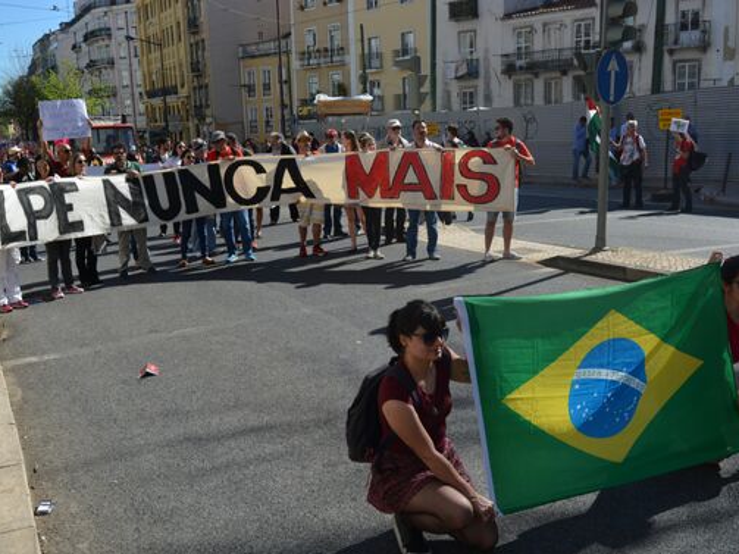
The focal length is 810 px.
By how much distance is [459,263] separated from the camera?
1114 cm

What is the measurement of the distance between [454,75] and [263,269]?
46.0 meters

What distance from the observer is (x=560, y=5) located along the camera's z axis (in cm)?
4871

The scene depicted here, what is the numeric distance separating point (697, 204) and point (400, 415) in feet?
52.9

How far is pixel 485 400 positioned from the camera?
3791mm

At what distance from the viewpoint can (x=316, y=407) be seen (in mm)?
5874

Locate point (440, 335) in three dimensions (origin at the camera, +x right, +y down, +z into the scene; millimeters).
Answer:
(309, 258, 3566)

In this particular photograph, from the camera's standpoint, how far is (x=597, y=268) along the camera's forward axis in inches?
390

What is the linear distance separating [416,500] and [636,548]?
107 cm

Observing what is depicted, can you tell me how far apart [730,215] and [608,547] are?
13453 mm

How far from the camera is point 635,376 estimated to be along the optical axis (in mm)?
4136

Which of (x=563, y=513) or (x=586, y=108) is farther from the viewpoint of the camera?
(x=586, y=108)

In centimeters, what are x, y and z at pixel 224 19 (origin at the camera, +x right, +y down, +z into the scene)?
(-1432, -2532, 7942)

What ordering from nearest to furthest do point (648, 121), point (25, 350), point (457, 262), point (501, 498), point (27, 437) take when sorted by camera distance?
point (501, 498)
point (27, 437)
point (25, 350)
point (457, 262)
point (648, 121)

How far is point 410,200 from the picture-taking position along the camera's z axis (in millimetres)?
11632

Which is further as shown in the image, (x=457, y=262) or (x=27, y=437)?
(x=457, y=262)

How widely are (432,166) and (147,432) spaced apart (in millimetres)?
7012

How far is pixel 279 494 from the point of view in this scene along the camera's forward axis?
14.8 ft

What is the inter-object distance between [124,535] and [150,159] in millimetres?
24212

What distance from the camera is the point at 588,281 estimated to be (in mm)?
9605

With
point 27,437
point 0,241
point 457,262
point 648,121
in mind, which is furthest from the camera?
point 648,121

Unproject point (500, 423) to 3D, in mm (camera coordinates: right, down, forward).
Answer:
(612, 688, 3817)
